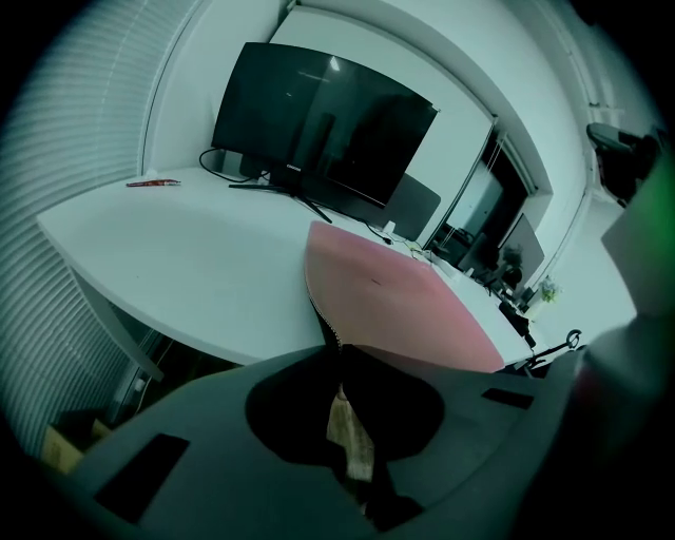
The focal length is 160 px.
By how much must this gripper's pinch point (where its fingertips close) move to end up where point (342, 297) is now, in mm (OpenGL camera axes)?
(-1, 16, -96)

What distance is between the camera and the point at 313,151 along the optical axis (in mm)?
400

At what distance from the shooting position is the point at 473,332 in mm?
275

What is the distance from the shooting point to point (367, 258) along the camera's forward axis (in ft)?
1.13

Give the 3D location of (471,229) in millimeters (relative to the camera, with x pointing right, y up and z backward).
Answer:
(1147, 341, -1100)

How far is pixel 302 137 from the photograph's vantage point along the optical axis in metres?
0.38

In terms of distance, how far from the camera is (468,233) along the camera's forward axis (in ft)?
3.67

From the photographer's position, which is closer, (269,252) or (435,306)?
(269,252)

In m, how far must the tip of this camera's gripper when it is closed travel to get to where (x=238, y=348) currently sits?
0.09

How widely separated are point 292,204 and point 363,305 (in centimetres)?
41.0

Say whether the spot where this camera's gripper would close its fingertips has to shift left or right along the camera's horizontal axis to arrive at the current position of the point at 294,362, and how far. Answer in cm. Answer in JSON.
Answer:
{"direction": "left", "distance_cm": 3.1}

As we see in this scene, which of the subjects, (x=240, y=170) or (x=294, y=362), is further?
(x=240, y=170)

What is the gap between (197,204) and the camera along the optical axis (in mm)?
259

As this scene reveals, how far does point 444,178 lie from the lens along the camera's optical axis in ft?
2.44

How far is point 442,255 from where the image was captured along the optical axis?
63.4cm

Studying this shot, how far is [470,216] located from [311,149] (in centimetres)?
132.1

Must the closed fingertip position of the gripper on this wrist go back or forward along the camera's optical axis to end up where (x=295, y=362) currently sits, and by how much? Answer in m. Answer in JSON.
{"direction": "back", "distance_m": 0.032}

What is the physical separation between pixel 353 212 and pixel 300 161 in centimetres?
28.9

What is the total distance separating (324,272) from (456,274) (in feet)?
2.04

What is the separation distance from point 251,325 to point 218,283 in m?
0.07

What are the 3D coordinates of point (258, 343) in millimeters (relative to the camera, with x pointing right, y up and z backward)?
(-68, -65, -123)

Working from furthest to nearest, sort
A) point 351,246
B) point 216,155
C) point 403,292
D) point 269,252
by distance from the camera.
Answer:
point 216,155, point 351,246, point 403,292, point 269,252

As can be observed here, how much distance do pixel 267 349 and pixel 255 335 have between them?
0.054ft

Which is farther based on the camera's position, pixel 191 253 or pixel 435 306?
pixel 435 306

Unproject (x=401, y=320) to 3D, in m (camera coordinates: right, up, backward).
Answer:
(0.092, -0.073, -0.215)

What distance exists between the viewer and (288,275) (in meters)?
0.20

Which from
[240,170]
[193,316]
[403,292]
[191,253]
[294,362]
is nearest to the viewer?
[294,362]
